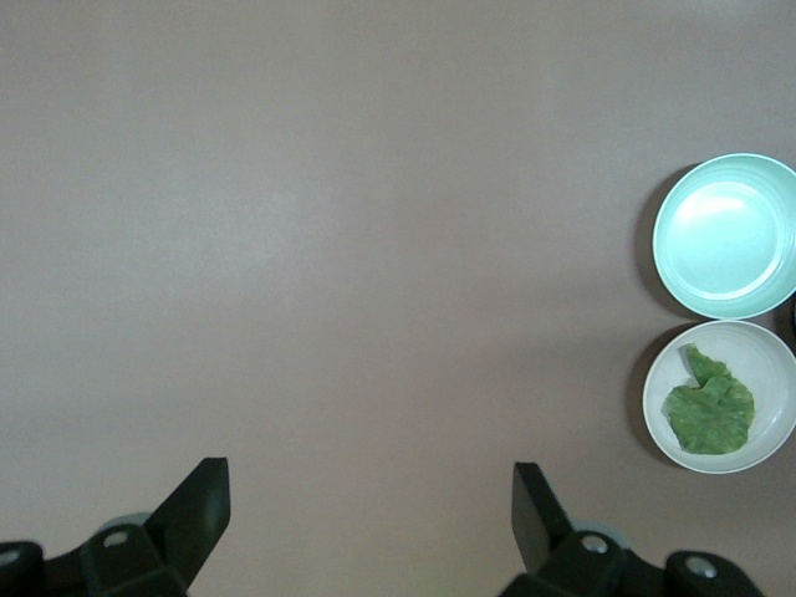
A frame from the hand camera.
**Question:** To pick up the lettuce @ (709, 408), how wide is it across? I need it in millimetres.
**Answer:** 112 mm

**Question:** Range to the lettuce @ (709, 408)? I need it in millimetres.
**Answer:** 612 mm

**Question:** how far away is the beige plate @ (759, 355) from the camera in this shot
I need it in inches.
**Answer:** 23.8 in

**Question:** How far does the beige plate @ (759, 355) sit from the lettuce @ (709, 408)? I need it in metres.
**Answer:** 0.091 m

